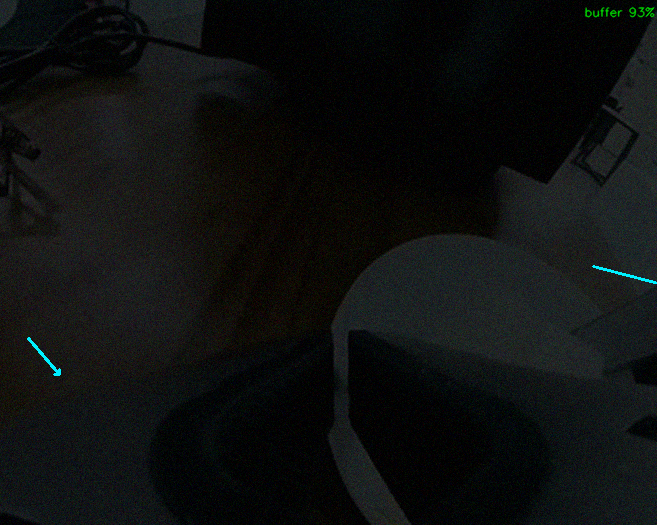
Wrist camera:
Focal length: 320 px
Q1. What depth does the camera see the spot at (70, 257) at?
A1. 13.1 centimetres.

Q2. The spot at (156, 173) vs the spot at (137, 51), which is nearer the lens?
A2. The spot at (156, 173).

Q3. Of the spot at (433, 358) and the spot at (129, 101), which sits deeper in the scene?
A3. The spot at (129, 101).

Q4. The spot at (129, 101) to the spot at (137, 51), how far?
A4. 7.6 centimetres.

